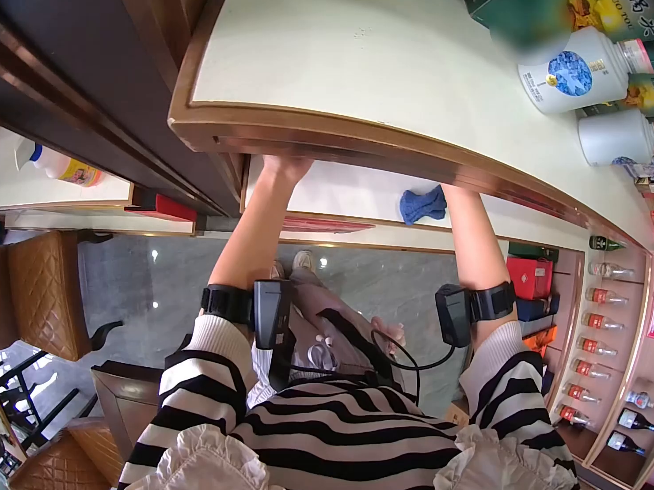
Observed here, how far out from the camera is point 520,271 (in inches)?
47.46

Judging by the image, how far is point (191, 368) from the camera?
19.2cm

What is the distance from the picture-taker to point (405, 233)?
1119mm

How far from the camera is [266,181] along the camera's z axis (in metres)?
0.330

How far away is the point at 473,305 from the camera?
0.841 feet

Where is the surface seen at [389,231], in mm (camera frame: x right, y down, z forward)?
(257, -55, 1090)

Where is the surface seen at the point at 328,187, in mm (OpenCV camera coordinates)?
(2, -115, 537)

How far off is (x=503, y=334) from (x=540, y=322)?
1386mm

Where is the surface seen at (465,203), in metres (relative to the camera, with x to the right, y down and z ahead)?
(0.147, -0.045, 0.258)

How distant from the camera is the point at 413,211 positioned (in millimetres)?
544

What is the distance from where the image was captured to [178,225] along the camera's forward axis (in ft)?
2.970

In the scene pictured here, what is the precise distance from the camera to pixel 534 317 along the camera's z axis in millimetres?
1088

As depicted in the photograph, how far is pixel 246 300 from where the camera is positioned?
0.261 metres

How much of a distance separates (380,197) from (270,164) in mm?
289
